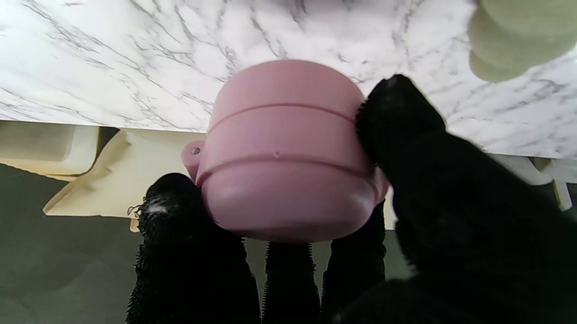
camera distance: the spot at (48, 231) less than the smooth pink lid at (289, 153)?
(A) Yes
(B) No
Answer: B
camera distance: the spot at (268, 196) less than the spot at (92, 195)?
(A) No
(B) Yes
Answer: B
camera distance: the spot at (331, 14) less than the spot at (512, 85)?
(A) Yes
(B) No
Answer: A
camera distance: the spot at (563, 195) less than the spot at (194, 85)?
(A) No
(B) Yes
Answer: A
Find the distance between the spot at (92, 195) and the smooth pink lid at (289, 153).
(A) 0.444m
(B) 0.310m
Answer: A
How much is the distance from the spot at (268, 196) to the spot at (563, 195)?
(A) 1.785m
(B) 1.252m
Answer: B
